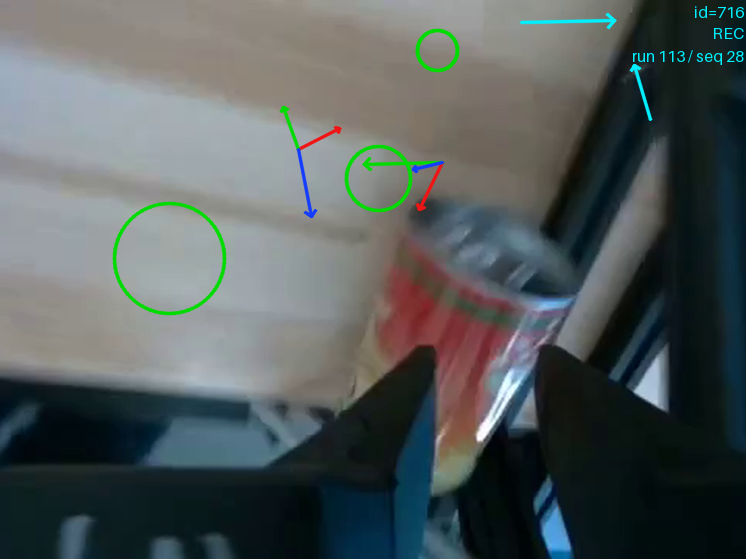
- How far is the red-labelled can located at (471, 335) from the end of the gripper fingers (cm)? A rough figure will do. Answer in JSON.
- {"value_cm": 7}
